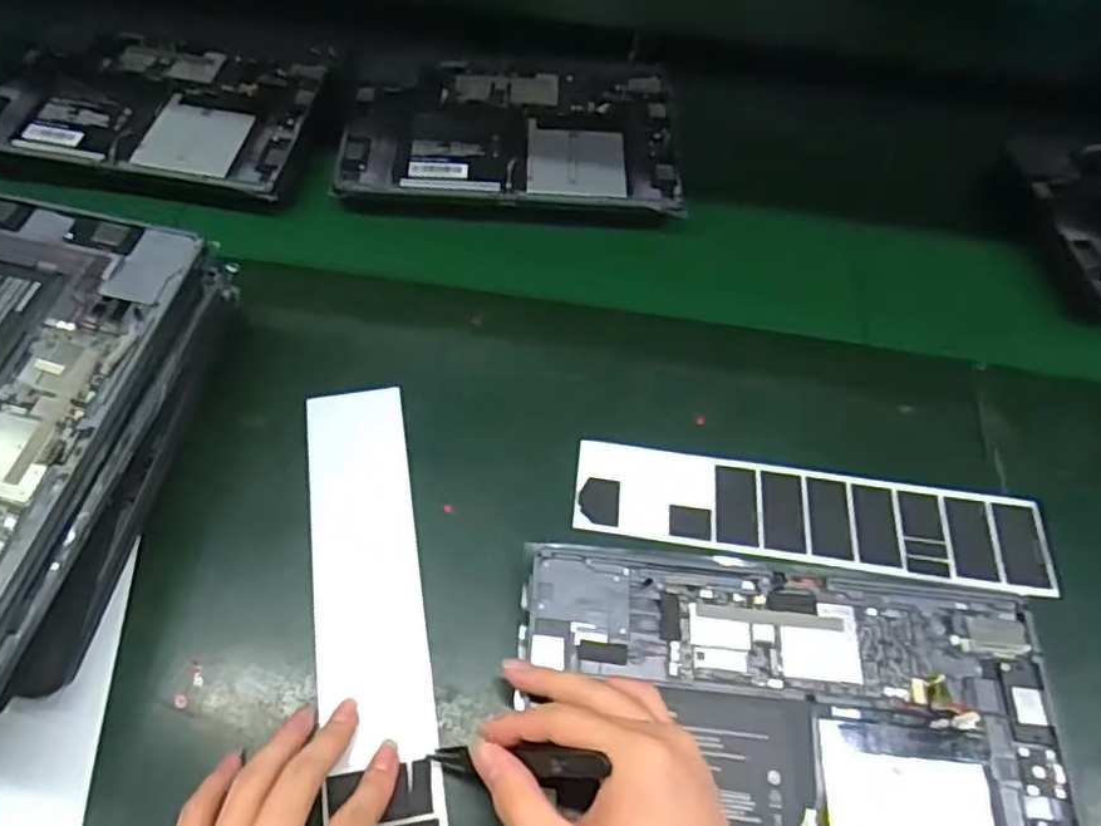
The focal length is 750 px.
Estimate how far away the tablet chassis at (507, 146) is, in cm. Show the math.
Opposite edges: (342, 128), (677, 146)
Physical size: about 25.6 cm
Apparent size = sqrt((677 - 342)^2 + (146 - 128)^2) = 335 px
Distance from the camera = focal length * physical size / apparent size = 750 * 25.6 / 335 = 57.3 cm
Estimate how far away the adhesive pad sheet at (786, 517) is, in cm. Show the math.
Opposite edges: (575, 480), (1049, 550)
Physical size: about 28.0 cm
Apparent size = sqrt((1049 - 575)^2 + (550 - 480)^2) = 479 px
Distance from the camera = focal length * physical size / apparent size = 750 * 28.0 / 479 = 43.8 cm
